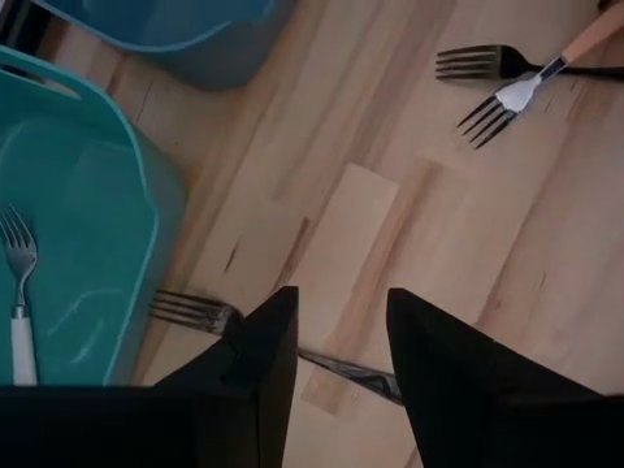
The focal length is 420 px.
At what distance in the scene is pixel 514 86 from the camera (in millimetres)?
302

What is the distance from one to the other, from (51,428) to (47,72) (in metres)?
0.217

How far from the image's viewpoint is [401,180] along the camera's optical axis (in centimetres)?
30.7

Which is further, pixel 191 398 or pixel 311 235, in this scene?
pixel 311 235

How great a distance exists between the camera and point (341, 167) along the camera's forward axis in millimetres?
308

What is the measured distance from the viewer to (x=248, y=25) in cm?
22.0

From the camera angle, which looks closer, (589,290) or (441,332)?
(441,332)

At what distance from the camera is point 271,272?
1.018 feet

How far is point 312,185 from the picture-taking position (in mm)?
309

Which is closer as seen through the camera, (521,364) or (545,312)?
(521,364)

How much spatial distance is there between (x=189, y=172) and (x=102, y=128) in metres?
0.066

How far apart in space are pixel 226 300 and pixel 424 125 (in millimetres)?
193

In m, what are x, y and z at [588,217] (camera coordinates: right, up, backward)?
(0.200, 0.012, -0.302)

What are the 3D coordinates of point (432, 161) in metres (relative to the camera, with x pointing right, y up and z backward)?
(0.087, 0.052, -0.306)

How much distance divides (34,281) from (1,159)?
0.095m

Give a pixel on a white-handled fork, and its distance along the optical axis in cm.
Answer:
[18,293], 31.2 cm

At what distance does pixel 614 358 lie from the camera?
0.302m

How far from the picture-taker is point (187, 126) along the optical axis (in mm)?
313
